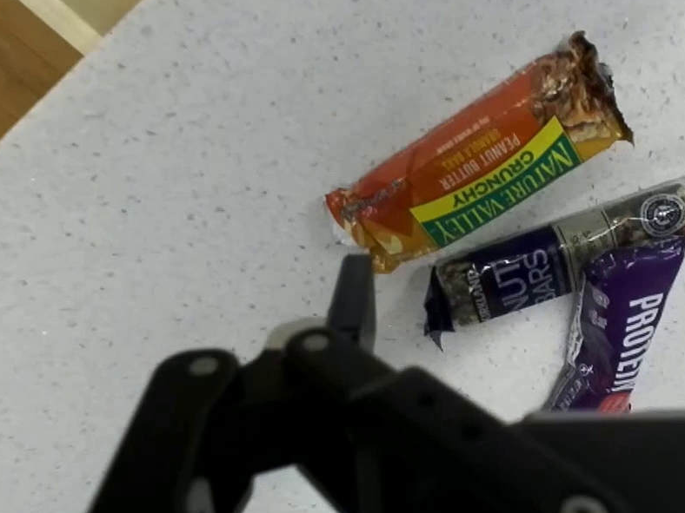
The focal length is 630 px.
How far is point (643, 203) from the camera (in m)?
0.281
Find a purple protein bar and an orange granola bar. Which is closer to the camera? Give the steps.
Purple protein bar: pixel (628, 315), depth ≈ 27.4 cm
Orange granola bar: pixel (477, 160), depth ≈ 24.1 cm
Compare the depths: 24.1 < 27.4
Closer to the camera: orange granola bar
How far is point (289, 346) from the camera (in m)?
0.112
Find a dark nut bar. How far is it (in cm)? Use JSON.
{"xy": [586, 235], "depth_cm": 28.0}
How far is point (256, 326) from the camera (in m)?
0.293
